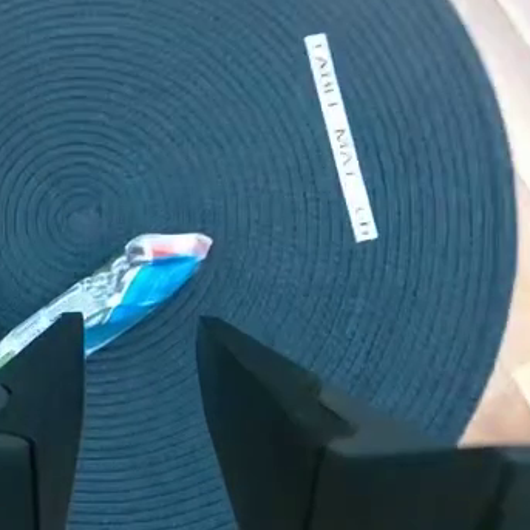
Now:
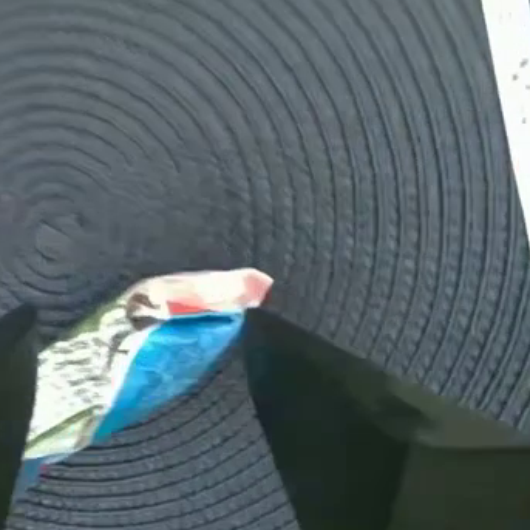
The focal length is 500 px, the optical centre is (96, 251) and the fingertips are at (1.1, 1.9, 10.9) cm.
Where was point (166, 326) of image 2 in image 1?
[150, 265]
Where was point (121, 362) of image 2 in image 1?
[123, 286]
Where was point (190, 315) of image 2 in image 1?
[164, 257]
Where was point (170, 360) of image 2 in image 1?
[153, 283]
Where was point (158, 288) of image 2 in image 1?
[145, 240]
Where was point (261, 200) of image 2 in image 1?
[206, 201]
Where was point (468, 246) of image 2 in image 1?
[321, 230]
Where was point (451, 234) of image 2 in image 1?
[312, 223]
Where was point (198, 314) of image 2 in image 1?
[169, 256]
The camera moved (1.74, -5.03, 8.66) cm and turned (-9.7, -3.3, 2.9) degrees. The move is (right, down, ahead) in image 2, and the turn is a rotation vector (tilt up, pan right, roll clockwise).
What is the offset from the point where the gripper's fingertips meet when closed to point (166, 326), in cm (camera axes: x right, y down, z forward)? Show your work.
Match in image 1: (150, 265)
Lens distortion: small
Without the rotation = (150, 265) rotated by (9.7, 3.3, -2.9) degrees = (179, 176)
Disparity in y = 176 - 326 = -150 px
Pixels from centre = 176 - 251 = -75 px
Depth = (focal length · move down - pixels from centre · move ahead) / disparity = (500 · (-5.03) - (-75) · 8.66) / (-150) = (-2515 - (-649.5)) / (-150) = -1865.5 / (-150) = 12.4 cm
Right of the camera = (x - centre x) · depth / focal length = (166 - 96) · 12.4 / 500 = 1.7 cm
Down from the camera = (y - centre y) · depth / focal length = (326 - 251) · 12.4 / 500 = 1.9 cm
Offset = (right, down, depth) - fingertips = (1.7, 1.9, 12.4) - (1.1, 1.9, 10.9) = (0.6, 0.0, 1.5) cm
If I closed now, would that point be between the fingertips? maybe
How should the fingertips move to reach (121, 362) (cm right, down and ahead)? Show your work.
Match in image 1: (123, 286)
Lens distortion: small
Without the rotation = (123, 286) rotated by (9.7, 3.3, -2.9) degrees = (152, 199)
Disparity in y = 199 - 362 = -163 px
Pixels from centre = 199 - 251 = -52 px
Depth = (focal length · move down - pixels from centre · move ahead) / disparity = (500 · (-5.03) - (-52) · 8.66) / (-163) = (-2515 - (-450.32)) / (-163) = -2064.68 / (-163) = 12.7 cm
Right of the camera = (x - centre x) · depth / focal length = (121 - 96) · 12.7 / 500 = 0.6 cm
Down from the camera = (y - centre y) · depth / focal length = (362 - 251) · 12.7 / 500 = 2.8 cm
Offset = (right, down, depth) - fingertips = (0.6, 2.8, 12.7) - (1.1, 1.9, 10.9) = (-0.5, 0.9, 1.8) cm
If I closed now, would that point be between the fingertips? maybe
